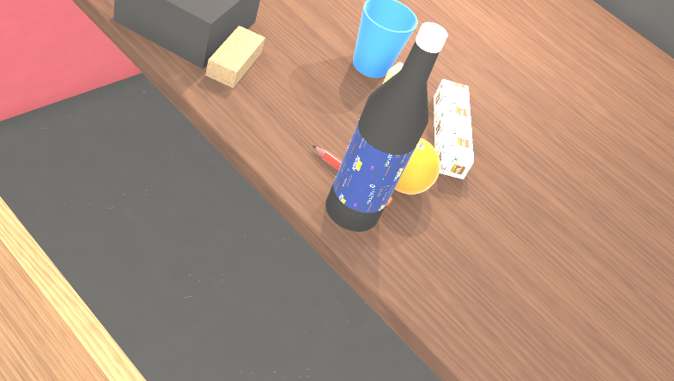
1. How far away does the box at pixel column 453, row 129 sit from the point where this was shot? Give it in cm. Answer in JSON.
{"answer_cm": 107.1}
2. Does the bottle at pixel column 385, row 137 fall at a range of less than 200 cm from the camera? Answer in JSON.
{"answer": true}
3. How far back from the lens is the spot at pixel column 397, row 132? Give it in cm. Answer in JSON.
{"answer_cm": 80.5}
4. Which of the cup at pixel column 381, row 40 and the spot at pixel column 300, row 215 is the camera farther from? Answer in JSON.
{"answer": "cup at pixel column 381, row 40"}
